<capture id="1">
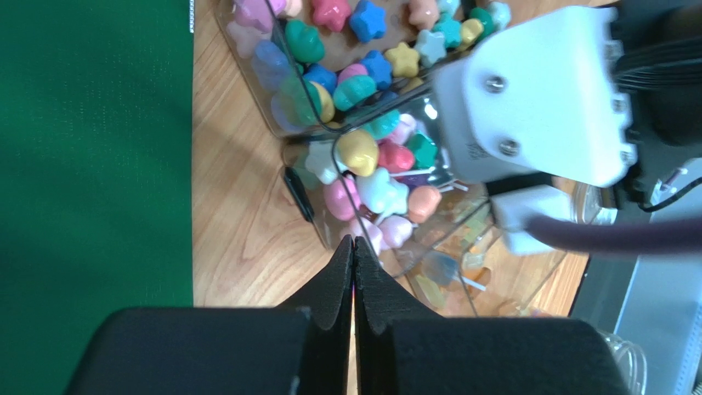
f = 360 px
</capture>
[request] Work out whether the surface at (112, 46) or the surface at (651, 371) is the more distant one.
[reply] the surface at (651, 371)
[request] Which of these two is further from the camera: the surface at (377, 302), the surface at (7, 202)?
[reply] the surface at (7, 202)
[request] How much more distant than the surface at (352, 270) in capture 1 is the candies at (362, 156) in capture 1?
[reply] 0.066 m
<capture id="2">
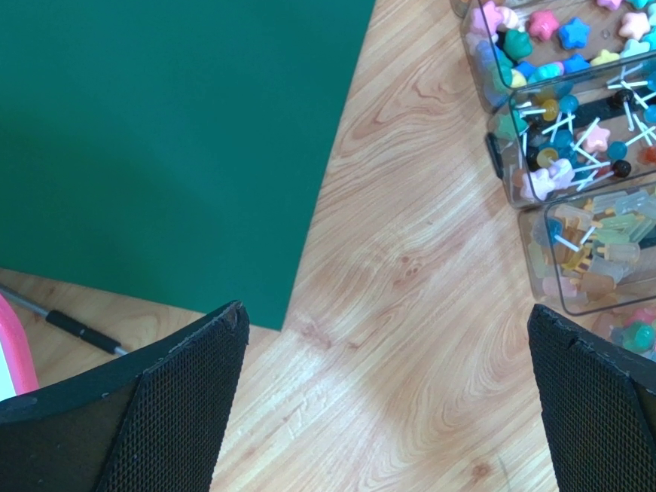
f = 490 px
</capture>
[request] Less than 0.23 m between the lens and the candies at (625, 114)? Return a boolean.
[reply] false
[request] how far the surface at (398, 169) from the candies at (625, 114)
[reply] 0.184 m
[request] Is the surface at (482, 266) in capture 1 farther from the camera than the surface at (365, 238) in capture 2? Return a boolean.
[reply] false
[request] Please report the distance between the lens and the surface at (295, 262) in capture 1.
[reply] 0.215 m
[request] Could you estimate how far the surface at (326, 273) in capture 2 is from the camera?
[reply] 0.384 m
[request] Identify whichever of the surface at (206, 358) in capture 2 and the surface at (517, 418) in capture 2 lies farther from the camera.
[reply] the surface at (517, 418) in capture 2
